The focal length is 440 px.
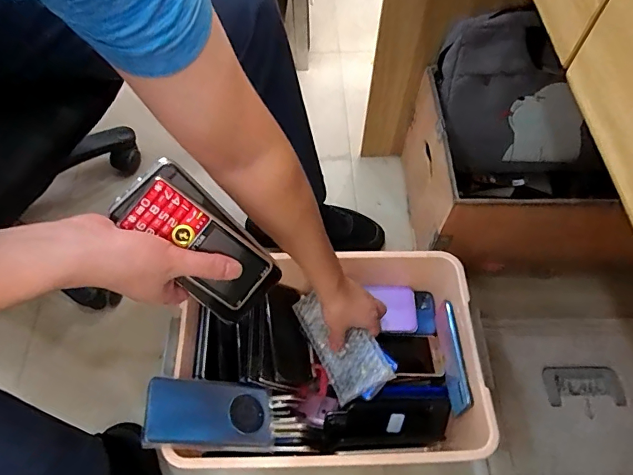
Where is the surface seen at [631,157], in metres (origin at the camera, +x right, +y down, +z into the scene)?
(0.123, -0.031, 0.171)

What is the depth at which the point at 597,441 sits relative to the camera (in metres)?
0.686

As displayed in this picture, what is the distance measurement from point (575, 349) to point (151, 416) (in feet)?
2.220

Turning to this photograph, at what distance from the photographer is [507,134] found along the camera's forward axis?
817 mm

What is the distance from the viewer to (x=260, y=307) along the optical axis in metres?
0.647

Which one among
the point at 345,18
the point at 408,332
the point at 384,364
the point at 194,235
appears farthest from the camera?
the point at 345,18

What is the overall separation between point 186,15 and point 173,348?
46.5 centimetres

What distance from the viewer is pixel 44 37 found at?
0.488 m

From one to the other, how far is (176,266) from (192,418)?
26.6 cm

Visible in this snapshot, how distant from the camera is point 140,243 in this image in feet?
1.135

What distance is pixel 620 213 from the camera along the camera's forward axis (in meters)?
0.623

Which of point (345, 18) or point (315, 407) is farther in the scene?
point (345, 18)

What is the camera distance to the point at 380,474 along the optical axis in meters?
0.648

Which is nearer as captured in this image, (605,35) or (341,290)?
(605,35)

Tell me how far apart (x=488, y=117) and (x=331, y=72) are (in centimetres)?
51.5

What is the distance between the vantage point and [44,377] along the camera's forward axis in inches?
29.86

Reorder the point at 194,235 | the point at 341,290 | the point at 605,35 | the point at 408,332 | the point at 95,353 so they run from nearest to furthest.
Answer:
the point at 605,35
the point at 194,235
the point at 341,290
the point at 408,332
the point at 95,353

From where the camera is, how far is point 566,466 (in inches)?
26.26

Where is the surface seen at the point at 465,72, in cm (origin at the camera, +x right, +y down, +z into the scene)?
(25.8, -28.5, 75.8)

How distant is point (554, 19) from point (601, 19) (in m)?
0.043

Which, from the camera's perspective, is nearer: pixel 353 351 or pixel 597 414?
pixel 353 351

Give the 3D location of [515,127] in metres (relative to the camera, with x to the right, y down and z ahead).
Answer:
(0.366, -0.202, 0.808)

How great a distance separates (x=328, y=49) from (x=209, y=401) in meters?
0.993
